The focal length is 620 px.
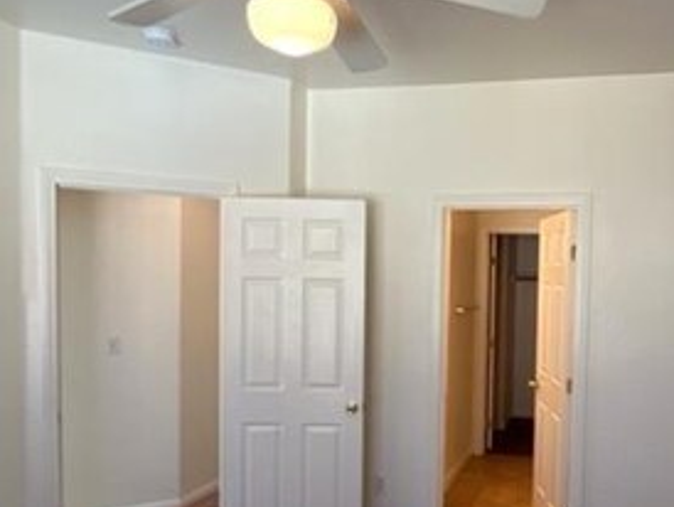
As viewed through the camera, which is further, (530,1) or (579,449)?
(579,449)

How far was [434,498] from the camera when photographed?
11.0ft

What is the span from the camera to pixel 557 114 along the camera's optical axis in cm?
319

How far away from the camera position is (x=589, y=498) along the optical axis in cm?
299

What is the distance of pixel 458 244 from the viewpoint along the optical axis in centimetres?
456

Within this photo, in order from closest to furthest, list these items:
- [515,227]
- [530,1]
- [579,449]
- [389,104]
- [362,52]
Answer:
[530,1] < [362,52] < [579,449] < [389,104] < [515,227]

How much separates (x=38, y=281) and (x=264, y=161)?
1203mm

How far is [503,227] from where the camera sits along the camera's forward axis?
5236mm

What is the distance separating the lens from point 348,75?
11.1 ft

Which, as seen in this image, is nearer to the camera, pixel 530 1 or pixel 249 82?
pixel 530 1

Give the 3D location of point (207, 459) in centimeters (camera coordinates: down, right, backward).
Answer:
(150, -86, -464)

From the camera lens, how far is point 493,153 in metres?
3.33

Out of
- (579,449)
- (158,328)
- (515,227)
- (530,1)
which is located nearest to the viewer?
(530,1)

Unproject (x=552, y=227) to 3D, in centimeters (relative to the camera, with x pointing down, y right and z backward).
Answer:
(-15, 133, -358)

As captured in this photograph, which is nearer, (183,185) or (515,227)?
(183,185)

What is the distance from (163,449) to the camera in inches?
171

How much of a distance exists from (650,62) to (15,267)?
3.12 metres

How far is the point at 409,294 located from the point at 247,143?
1178 millimetres

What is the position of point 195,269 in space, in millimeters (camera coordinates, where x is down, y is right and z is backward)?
(141, -884, -4547)

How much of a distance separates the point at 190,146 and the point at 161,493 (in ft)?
7.70

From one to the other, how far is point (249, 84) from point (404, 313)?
57.8 inches

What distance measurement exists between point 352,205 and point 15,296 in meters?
1.60

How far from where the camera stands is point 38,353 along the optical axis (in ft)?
10.5
